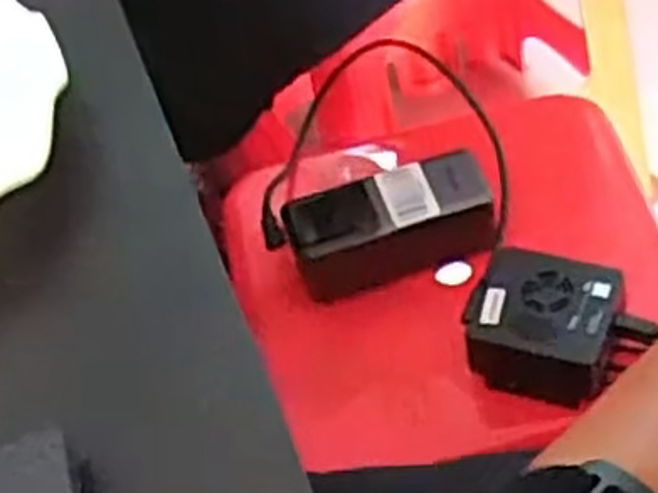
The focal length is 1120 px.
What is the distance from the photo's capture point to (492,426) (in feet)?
2.163

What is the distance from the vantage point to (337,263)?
0.703 meters

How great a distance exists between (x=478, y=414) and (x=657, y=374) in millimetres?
348

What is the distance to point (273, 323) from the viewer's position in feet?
2.479

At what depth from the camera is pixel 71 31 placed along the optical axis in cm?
45.4

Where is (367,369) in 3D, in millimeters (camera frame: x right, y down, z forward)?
(25, 78, 706)

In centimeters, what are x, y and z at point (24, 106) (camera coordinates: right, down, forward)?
(-11.1, -5.1, 43.2)

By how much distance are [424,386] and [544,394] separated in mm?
77

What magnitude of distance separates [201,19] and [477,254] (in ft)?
1.587

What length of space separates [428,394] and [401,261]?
91 mm

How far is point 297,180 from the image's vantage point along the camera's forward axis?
2.652ft

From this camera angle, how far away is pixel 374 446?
67.8 centimetres

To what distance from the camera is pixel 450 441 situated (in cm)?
66.9

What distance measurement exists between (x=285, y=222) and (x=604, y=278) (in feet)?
0.667

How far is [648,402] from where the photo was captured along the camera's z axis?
0.311 m

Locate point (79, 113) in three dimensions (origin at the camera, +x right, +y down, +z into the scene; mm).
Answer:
(-92, -49, 434)

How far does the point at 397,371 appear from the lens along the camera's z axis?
0.695m
